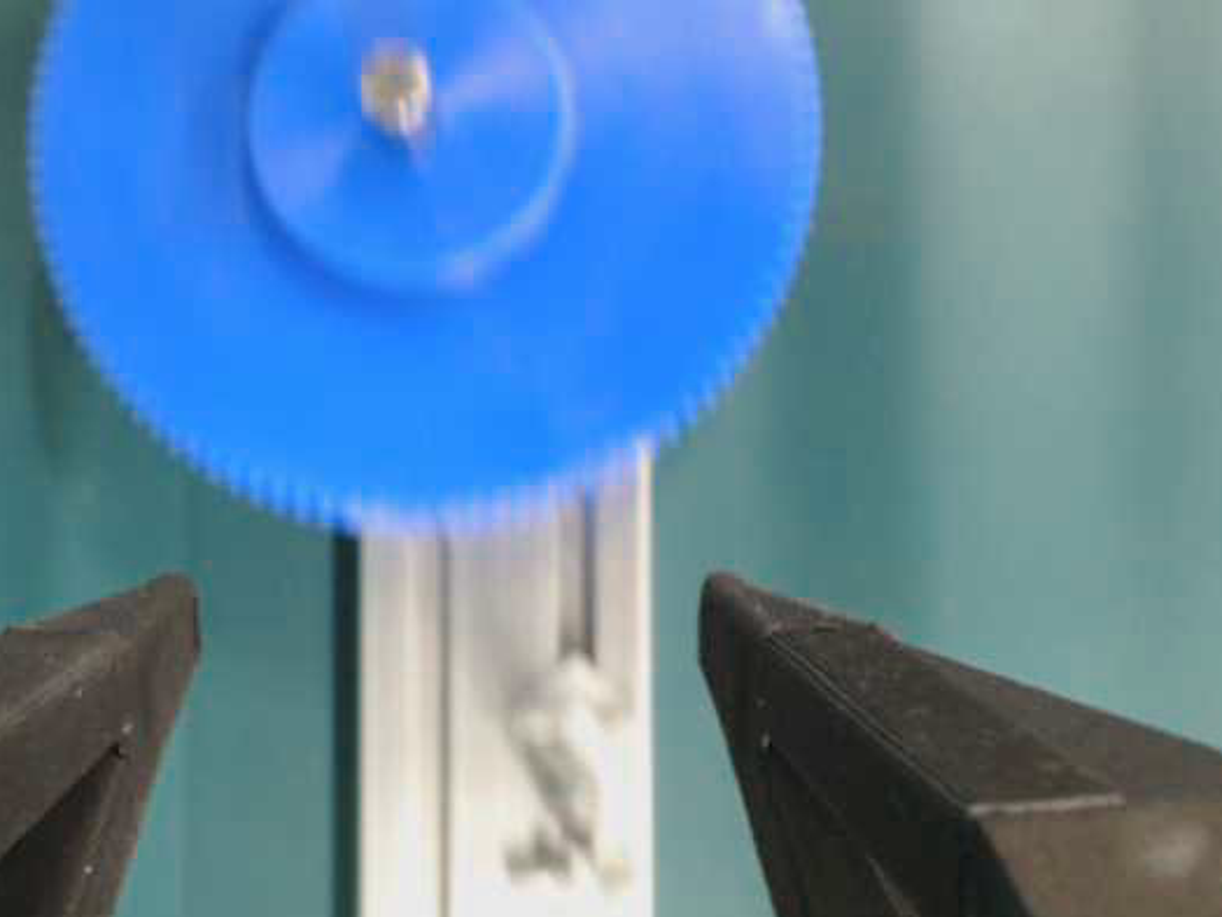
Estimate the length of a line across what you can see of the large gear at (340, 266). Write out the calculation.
Actual size ≈ 14.5 cm
Edge pixels: (52, 266), (794, 266)
Size in the image = 794 - 52 = 742 px
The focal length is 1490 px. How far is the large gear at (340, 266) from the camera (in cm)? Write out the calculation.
Depth = focal length * actual size / size in the image = 1490 * 14.5 / 742 = 29.1 cm
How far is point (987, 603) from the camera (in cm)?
32.0
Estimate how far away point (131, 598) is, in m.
0.151
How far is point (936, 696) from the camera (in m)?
0.116
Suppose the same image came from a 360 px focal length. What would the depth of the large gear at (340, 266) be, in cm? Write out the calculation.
Depth = focal length * actual size / size in the image = 360 * 14.5 / 742 = 7.0 cm
